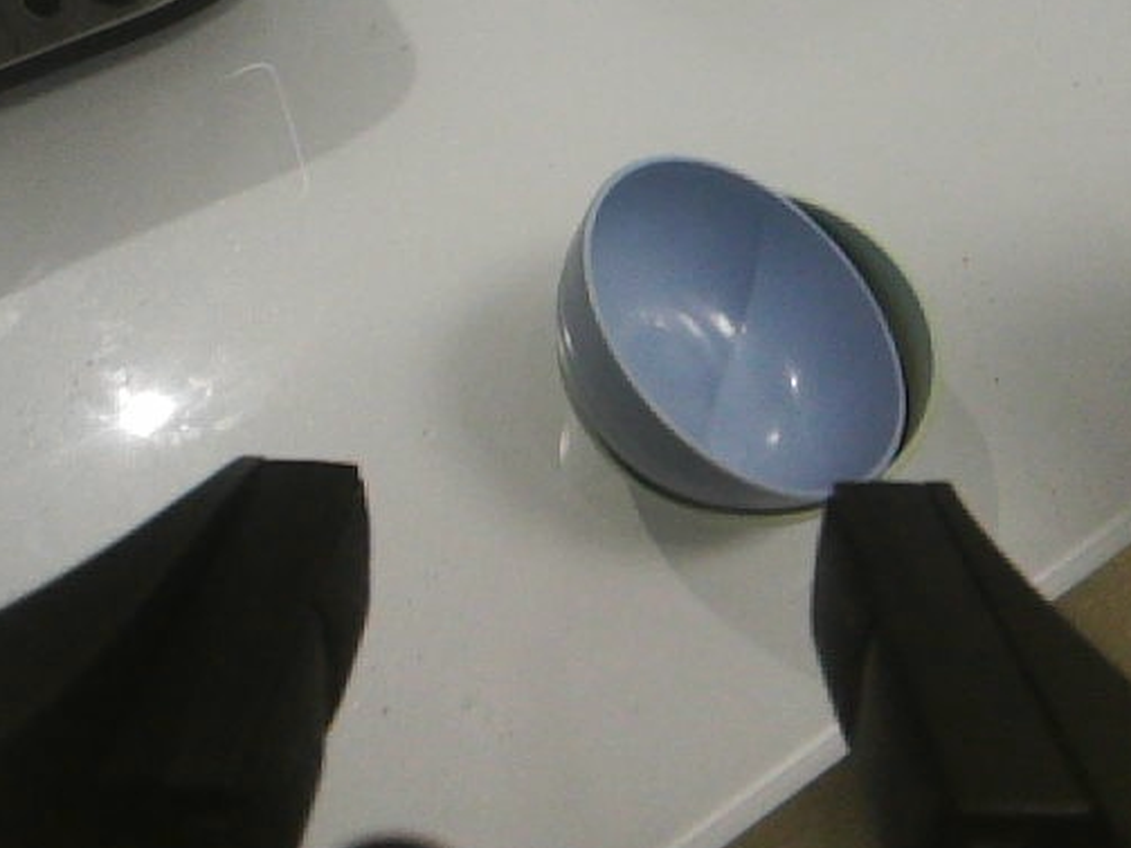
Q1. What's the blue bowl at pixel (x=725, y=343)'s width?
A1. ~13.2 cm.

